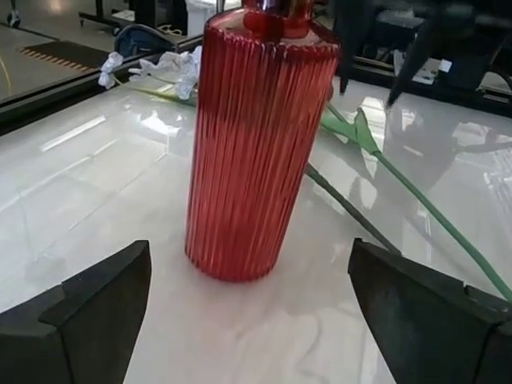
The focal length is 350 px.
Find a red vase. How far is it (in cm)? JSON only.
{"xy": [269, 51], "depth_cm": 11.3}
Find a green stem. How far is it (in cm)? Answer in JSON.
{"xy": [459, 238], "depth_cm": 22.3}
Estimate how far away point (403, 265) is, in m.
0.09
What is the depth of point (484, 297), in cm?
6.8
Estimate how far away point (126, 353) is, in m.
0.09
